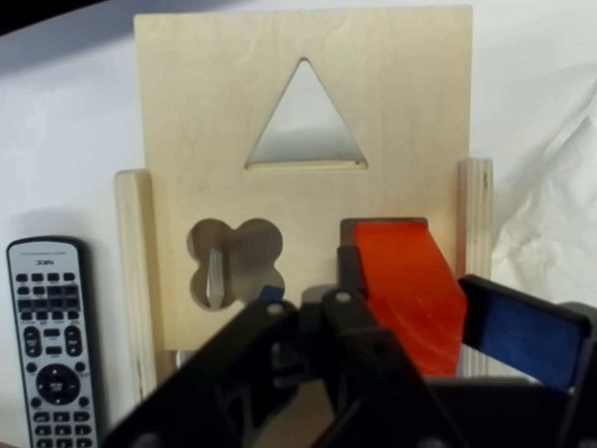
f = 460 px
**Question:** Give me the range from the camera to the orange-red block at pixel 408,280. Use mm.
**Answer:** 140

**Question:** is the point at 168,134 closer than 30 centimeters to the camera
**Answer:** Yes.

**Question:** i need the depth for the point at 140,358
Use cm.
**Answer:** 17.2

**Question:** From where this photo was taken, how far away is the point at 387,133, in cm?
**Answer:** 16.2

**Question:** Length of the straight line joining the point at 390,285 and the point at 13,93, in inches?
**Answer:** 11.8

